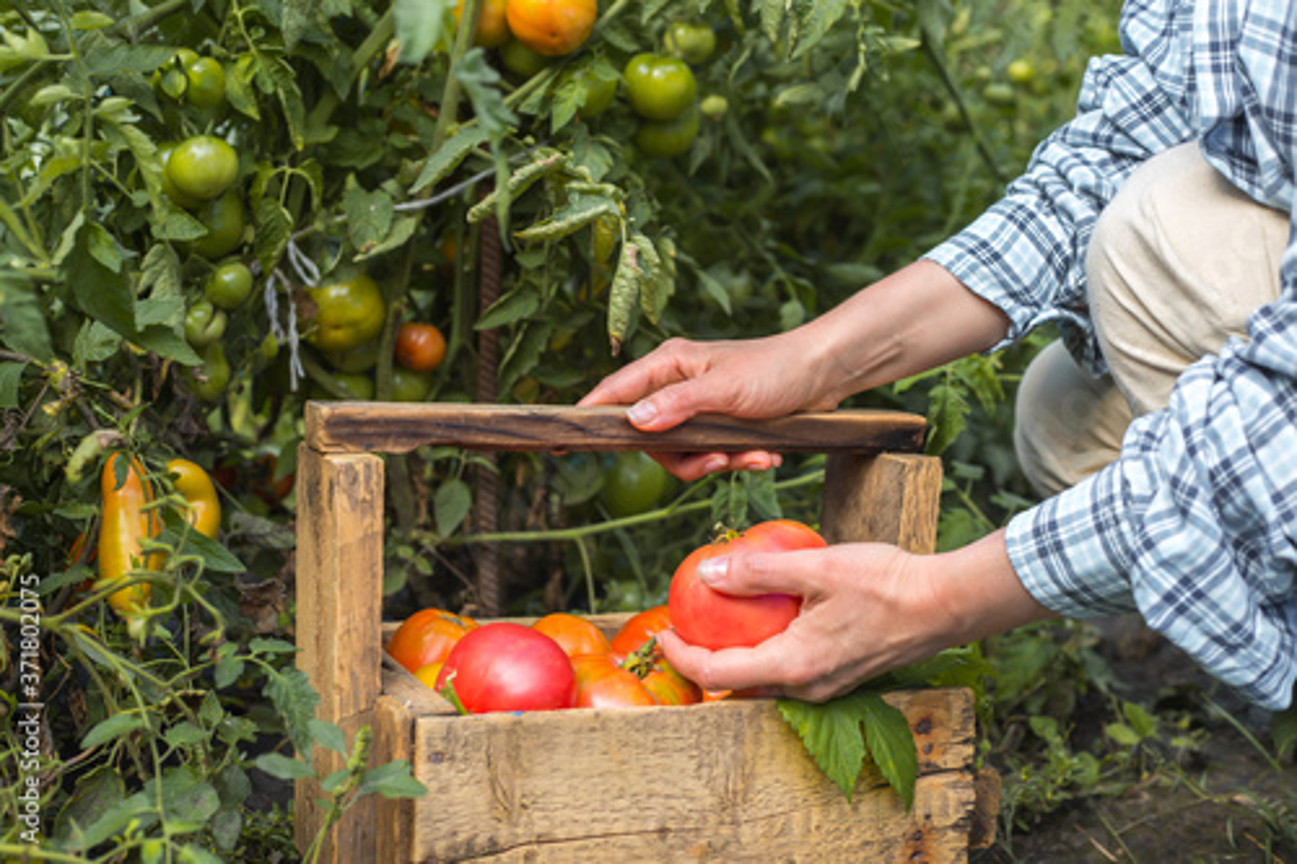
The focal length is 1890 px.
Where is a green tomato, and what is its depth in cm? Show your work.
Position in the image: (346, 312)
Endpoints: (309, 341), (377, 289)
Size in the image = √((377 - 309)² + (341 - 289)²) = 86 px
Physical size ≈ 6.5 cm
Depth = focal length · physical size / size in the image = 1890 · 6.5 / 86 = 142.8 cm
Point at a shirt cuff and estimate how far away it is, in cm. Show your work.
Position in the image: (1077, 551)
Endpoints: (1077, 486), (1077, 616)
Size in the image = 616 - 486 = 130 px
Physical size ≈ 7.7 cm
Depth = focal length · physical size / size in the image = 1890 · 7.7 / 130 = 111.9 cm
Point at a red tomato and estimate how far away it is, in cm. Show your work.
Position in the image: (730, 611)
Endpoints: (683, 639), (808, 528)
Size in the image = √((808 - 683)² + (639 - 528)²) = 167 px
Physical size ≈ 10.6 cm
Depth = focal length · physical size / size in the image = 1890 · 10.6 / 167 = 120.0 cm
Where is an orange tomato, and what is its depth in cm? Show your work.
Position in the image: (426, 636)
Endpoints: (390, 655), (470, 618)
Size in the image = √((470 - 390)² + (655 - 618)²) = 88 px
Physical size ≈ 6.0 cm
Depth = focal length · physical size / size in the image = 1890 · 6.0 / 88 = 128.9 cm
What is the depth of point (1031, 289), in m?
1.391
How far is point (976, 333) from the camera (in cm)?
140.3
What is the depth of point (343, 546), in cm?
112.8
